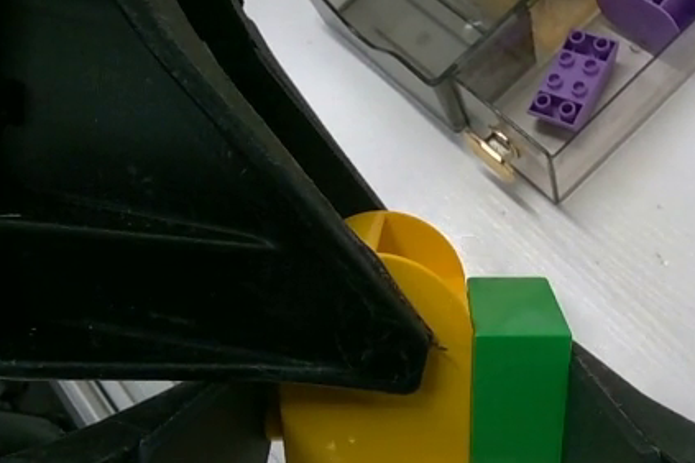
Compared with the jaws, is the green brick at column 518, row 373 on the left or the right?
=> right
